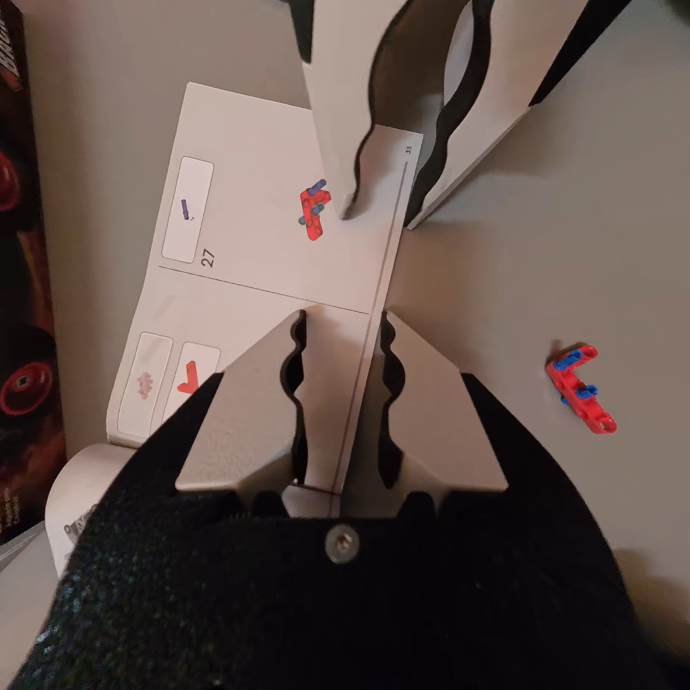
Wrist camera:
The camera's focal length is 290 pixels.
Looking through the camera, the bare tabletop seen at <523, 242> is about 6.1 in away.
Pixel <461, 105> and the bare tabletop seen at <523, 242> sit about 3.2 in from each other.
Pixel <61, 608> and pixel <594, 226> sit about 9.2 in from each other.
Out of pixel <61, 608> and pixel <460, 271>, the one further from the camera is pixel <460, 271>.
